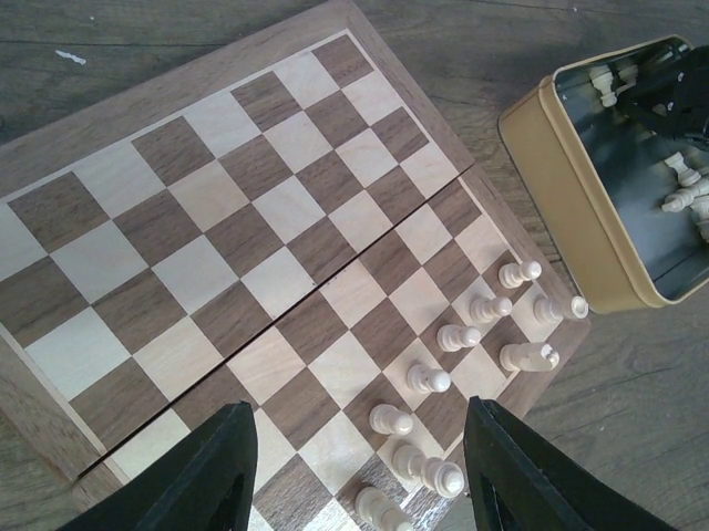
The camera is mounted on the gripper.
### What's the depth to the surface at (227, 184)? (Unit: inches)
9.2

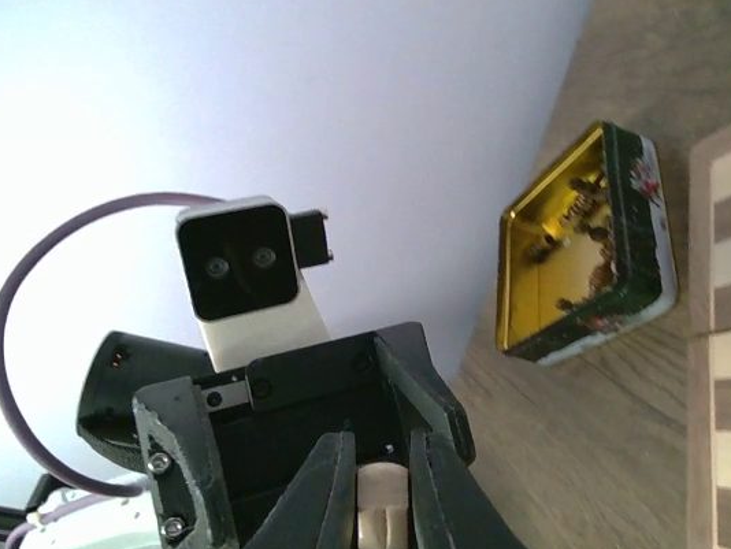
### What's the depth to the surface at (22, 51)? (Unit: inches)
24.2

